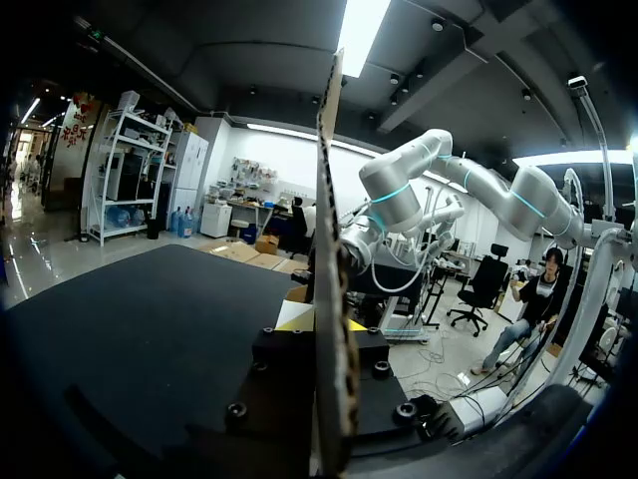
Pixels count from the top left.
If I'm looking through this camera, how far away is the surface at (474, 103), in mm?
2263 millimeters.
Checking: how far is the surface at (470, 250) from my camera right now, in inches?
204.9 inches.
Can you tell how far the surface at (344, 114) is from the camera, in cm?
423.9 centimeters.
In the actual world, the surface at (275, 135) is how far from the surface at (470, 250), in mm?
6379 millimeters.
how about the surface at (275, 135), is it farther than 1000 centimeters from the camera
No.
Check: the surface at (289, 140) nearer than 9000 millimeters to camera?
Yes.
